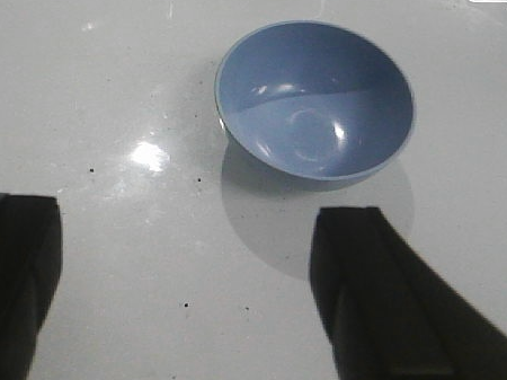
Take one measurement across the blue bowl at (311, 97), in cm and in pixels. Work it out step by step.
Real size ≈ 13.3 cm
Edges: (221, 65), (408, 136)
Size in the image = √((408 - 221)² + (136 - 65)²) = 200 px
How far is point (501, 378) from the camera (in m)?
0.07
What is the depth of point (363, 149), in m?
0.40
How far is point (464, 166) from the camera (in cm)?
40.9
